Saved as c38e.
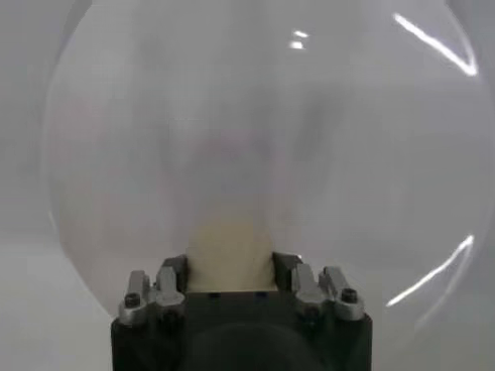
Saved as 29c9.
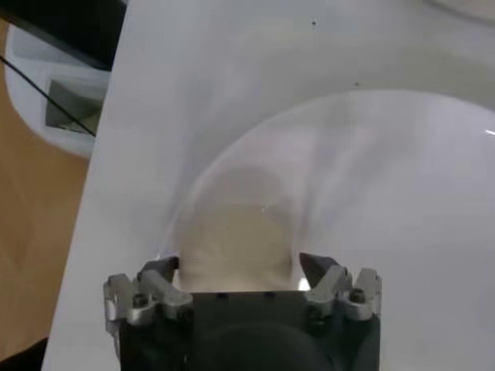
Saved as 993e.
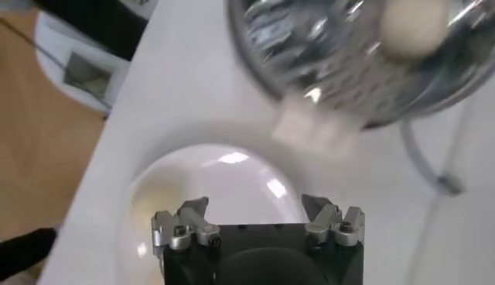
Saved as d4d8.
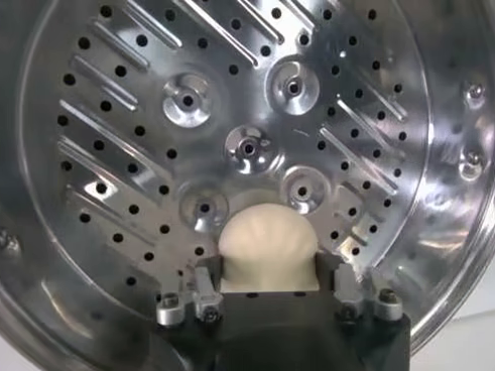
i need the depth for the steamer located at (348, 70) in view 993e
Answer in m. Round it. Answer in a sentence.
The range from the camera to the steamer located at (348, 70) in view 993e is 0.31 m.
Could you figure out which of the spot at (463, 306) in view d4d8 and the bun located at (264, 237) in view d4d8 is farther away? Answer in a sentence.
Checking the spot at (463, 306) in view d4d8 against the bun located at (264, 237) in view d4d8, the farther from the camera turns out to be the spot at (463, 306) in view d4d8.
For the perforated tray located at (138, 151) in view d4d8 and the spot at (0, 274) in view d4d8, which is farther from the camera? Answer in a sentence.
As for the perforated tray located at (138, 151) in view d4d8 and the spot at (0, 274) in view d4d8, the farther away is the perforated tray located at (138, 151) in view d4d8.
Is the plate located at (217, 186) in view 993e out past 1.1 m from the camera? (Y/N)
N.
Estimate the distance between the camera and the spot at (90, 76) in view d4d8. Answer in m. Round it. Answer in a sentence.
Along the camera's viewing axis, the spot at (90, 76) in view d4d8 is 0.20 m out.
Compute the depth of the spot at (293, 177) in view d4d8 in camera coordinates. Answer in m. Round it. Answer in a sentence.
The distance from the camera to the spot at (293, 177) in view d4d8 is 0.24 m.
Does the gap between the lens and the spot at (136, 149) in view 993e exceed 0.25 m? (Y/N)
Y.
